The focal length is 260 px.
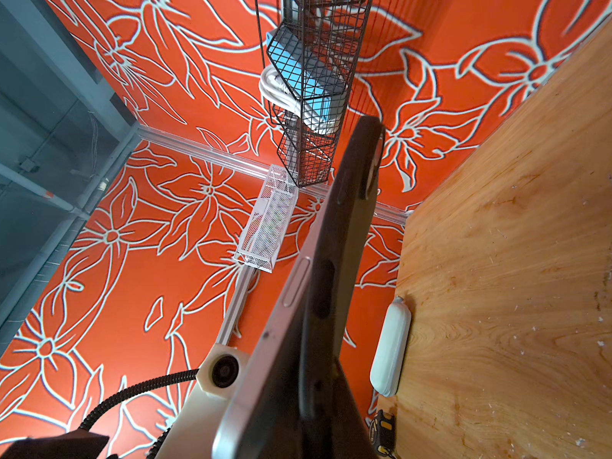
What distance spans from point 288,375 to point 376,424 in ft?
1.887

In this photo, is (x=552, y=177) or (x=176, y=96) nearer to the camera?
(x=552, y=177)

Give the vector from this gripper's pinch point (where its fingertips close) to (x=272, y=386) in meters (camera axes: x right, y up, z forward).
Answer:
(-0.014, 0.012, -0.030)

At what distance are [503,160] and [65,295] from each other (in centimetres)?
106.6

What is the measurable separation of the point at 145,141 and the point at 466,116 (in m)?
0.970

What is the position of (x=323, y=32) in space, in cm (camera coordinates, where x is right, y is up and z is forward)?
(3.0, 30.6, 42.0)

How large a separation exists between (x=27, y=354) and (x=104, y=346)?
178mm

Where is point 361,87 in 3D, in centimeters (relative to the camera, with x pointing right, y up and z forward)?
(11.1, 26.2, 49.8)

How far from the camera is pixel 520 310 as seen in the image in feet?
0.949

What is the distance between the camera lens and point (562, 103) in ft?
1.002

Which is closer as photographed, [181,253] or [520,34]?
[520,34]

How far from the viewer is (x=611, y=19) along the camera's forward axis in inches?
10.57

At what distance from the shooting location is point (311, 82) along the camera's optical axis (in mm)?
353

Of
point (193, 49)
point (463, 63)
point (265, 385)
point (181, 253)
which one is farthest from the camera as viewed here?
point (181, 253)

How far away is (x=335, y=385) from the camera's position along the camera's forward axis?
0.253ft

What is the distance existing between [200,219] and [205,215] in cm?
1.7

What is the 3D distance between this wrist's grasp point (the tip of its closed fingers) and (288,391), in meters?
0.031

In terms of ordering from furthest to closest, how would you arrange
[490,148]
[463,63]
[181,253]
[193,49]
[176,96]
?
[181,253]
[176,96]
[193,49]
[490,148]
[463,63]

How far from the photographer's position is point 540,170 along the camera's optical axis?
0.313m

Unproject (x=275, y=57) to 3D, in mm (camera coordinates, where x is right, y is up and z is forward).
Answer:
(-45, 238, 378)

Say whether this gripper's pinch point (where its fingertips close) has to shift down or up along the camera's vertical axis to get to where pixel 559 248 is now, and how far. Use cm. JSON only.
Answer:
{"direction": "up", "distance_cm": 3.0}

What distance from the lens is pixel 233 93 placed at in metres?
0.623

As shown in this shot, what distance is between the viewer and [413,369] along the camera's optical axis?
1.651 ft

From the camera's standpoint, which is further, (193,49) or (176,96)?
(176,96)

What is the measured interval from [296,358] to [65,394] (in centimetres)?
90.4

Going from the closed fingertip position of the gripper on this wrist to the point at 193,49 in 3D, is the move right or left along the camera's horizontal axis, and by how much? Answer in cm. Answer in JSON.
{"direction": "left", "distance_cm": 24.1}

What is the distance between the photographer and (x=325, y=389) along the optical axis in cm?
6.3
